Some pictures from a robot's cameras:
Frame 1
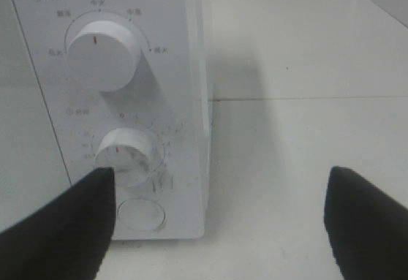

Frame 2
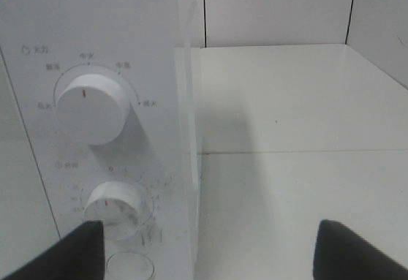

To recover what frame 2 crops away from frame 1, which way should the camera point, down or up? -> down
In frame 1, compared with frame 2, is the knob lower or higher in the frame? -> higher
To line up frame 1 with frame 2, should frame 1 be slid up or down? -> down
